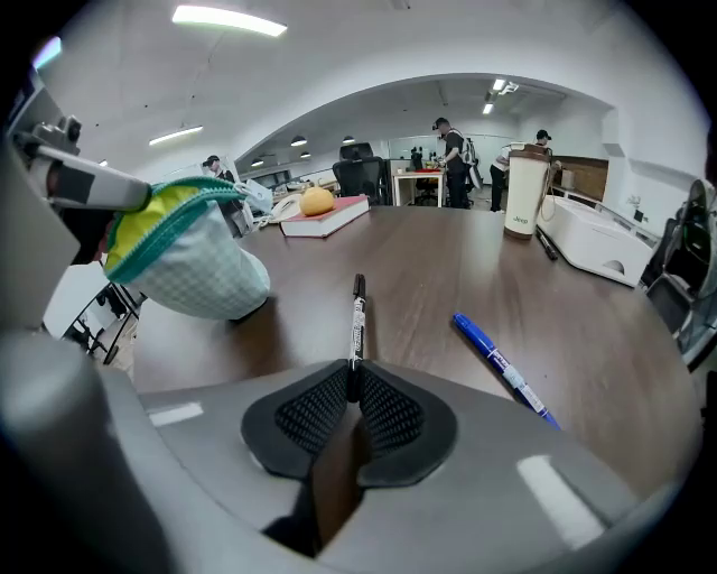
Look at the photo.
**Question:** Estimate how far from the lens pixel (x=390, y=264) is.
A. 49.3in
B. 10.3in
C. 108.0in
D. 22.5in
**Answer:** B

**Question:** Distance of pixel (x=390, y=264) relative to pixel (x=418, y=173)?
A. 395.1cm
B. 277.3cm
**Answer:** B

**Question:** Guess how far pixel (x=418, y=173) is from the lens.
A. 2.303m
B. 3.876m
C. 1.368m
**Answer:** A

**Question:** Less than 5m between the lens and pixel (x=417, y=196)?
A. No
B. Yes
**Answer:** B

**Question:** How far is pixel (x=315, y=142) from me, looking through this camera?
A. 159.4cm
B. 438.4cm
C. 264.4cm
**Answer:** B

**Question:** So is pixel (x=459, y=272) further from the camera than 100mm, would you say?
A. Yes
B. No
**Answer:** A

